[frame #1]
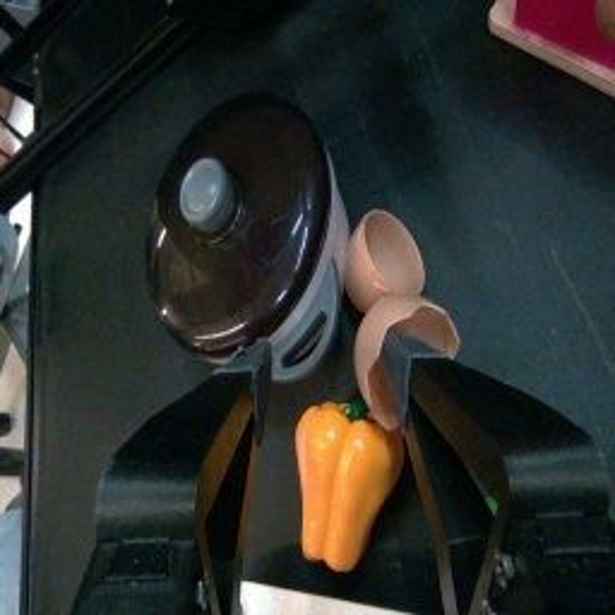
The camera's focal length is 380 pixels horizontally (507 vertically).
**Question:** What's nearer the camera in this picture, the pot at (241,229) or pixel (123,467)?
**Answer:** Pixel (123,467).

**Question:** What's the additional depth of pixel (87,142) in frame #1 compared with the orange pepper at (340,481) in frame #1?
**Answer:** Approx. 0.224 m.

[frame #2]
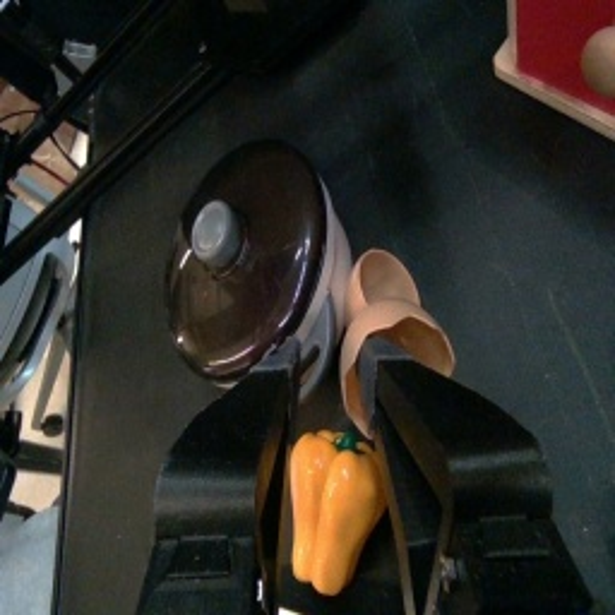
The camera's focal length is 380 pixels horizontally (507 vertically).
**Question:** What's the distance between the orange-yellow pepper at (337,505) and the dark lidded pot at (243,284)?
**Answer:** Approx. 0.095 m.

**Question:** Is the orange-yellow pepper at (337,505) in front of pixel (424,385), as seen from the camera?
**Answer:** No.

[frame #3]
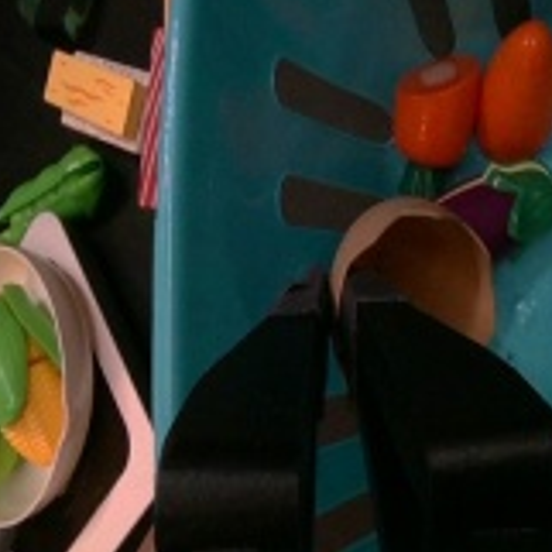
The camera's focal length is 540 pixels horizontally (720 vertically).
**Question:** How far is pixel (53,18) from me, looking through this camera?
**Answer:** Approx. 0.354 m.

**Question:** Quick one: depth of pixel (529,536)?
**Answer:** Approx. 0.072 m.

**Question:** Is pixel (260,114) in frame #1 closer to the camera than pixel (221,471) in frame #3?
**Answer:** No.

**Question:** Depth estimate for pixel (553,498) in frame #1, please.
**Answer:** Approx. 0.072 m.

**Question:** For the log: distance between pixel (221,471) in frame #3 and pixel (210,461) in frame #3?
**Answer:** Approx. 0.002 m.

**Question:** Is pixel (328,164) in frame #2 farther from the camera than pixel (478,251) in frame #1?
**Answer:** Yes.

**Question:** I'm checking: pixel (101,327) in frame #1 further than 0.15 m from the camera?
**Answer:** Yes.

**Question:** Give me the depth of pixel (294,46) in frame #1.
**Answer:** Approx. 0.312 m.

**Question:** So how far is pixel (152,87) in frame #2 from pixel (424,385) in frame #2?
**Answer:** Approx. 0.480 m.

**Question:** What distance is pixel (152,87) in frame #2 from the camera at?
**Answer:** Approx. 0.464 m.

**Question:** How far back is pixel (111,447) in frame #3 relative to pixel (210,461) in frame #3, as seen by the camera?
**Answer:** Approx. 0.246 m.

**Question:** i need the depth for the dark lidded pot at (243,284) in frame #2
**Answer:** Approx. 0.201 m.

